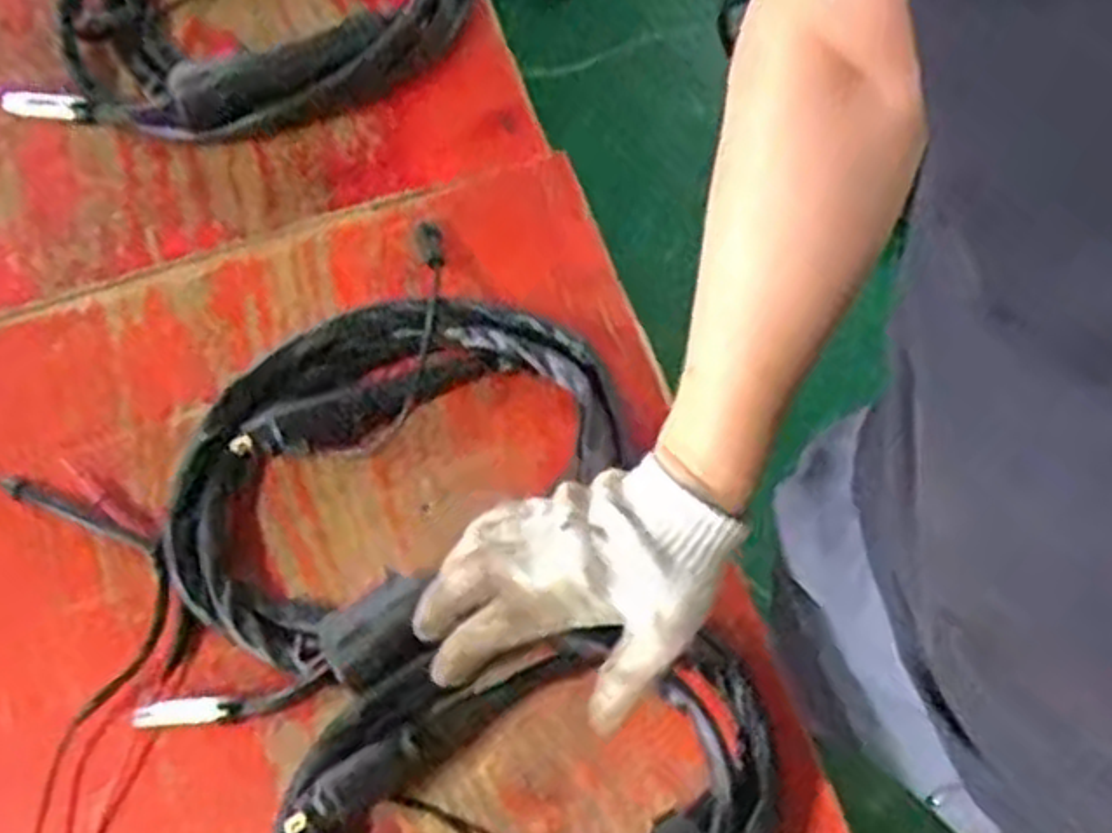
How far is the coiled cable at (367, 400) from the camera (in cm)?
71.9
